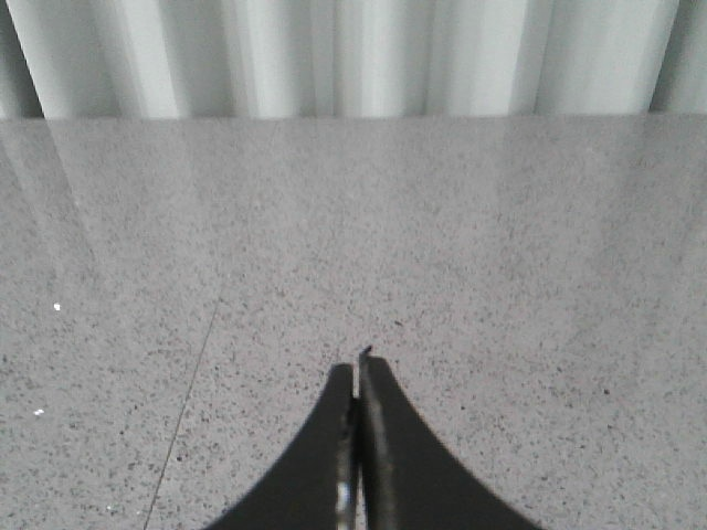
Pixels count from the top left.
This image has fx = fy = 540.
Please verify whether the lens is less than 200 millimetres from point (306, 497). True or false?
true
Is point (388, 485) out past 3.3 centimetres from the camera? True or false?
true
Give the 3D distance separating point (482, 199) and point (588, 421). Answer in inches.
approx. 9.3 inches
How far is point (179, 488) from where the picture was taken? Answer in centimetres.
approx. 26.4 centimetres
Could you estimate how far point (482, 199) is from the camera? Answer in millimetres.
approx. 487 millimetres
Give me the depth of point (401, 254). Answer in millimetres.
approx. 420 millimetres
